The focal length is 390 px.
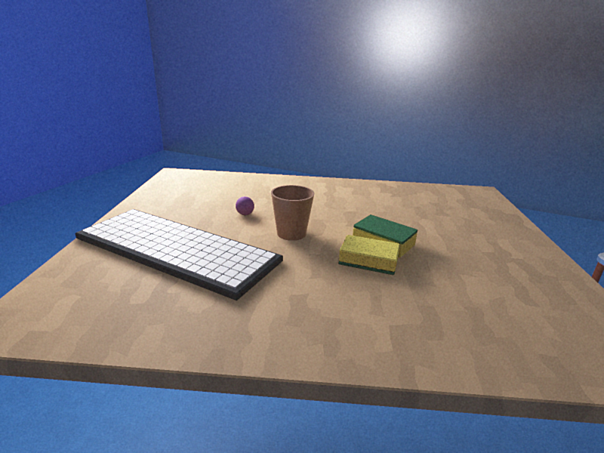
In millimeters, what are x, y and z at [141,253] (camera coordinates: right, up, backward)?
(-264, -44, -646)

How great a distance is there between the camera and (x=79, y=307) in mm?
538

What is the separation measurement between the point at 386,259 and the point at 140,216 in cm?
48.0

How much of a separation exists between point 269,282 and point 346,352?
0.179 meters

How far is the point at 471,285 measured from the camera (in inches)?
24.51

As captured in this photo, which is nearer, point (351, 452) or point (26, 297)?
point (26, 297)

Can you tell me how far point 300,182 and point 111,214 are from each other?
45.6 cm

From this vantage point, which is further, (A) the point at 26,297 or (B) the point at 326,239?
(B) the point at 326,239

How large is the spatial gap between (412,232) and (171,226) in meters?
0.446

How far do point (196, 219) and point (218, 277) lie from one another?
0.249m

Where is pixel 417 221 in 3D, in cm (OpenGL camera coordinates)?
(24.7, 1.0, -83.4)

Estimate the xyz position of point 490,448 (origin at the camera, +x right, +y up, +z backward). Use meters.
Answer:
(0.615, -0.726, -1.279)

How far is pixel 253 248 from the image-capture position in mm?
669

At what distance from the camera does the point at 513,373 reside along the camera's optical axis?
46.1 centimetres

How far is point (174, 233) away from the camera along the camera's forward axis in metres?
0.707

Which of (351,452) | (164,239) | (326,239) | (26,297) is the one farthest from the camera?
(351,452)

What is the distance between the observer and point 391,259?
2.071ft

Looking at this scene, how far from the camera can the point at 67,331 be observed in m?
0.496

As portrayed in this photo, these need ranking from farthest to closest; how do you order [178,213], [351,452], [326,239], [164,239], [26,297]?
[351,452]
[178,213]
[326,239]
[164,239]
[26,297]

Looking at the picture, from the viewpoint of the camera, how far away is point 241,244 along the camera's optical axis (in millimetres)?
679

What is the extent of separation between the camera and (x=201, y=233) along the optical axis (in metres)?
0.711

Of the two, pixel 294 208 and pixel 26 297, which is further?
pixel 294 208

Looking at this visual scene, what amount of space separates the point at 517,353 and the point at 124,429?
1278 mm
